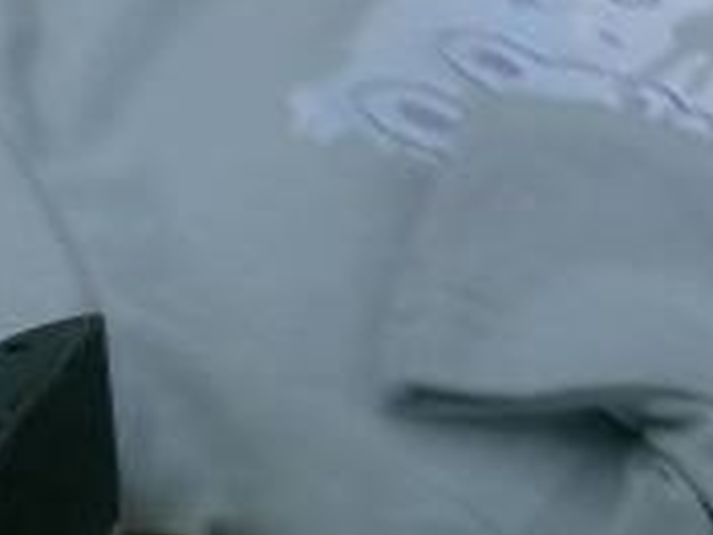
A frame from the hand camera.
So is the point at column 528, row 22 further from the camera than 20 inches, would you say? Nope
The point at column 593, row 168 from the point at column 589, row 273, distance? 0.8 inches
Report the depth value at the point at column 42, row 472. 3.1 inches
